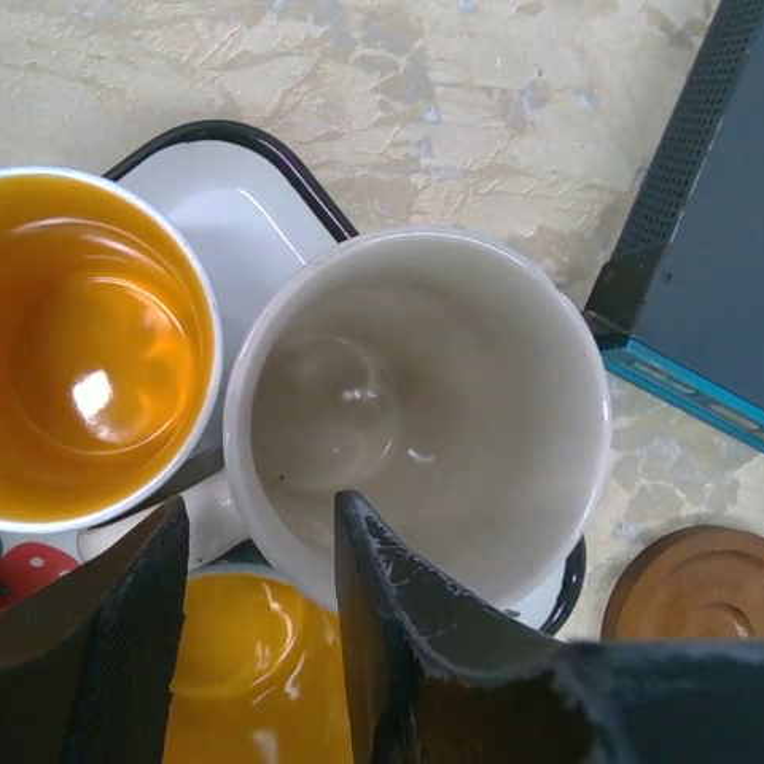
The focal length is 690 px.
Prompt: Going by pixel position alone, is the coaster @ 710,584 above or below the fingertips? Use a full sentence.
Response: In the 2D image, the coaster @ 710,584 is below the fingertips.

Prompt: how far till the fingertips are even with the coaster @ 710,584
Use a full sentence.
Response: Along where the gripper points, the separation between its tips and the coaster @ 710,584 is 63 mm.

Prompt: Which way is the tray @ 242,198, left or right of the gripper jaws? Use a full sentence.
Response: In the photo, the tray is found to the left of the gripper.

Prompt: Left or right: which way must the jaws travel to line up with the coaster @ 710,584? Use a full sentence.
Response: Compared with the jaws, the coaster @ 710,584 is off to the right.

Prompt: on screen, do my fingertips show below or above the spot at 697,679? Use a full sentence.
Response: The fingertips appear above the spot at 697,679 in the image.

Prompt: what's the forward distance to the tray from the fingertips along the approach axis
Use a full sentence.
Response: The gripper's remaining advance to be level with the tray is 170 mm.

